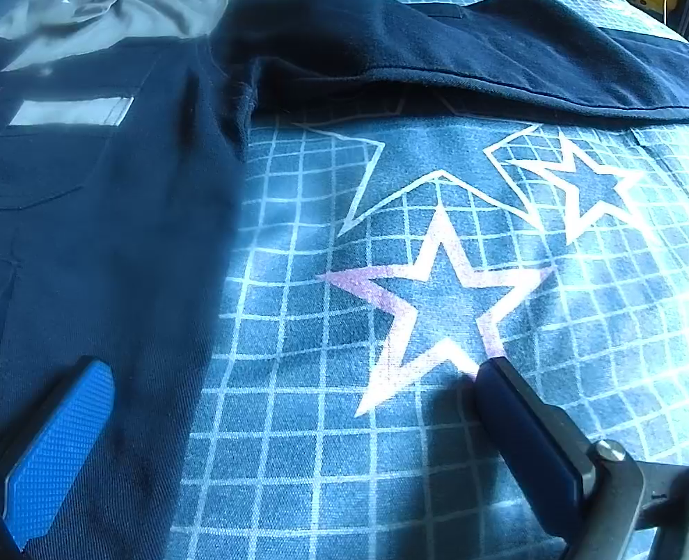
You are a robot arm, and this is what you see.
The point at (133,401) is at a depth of 4.3 in.
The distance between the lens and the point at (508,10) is 11.0 in.
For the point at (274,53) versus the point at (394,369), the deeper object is the point at (274,53).
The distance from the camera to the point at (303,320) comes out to 5.2 in.
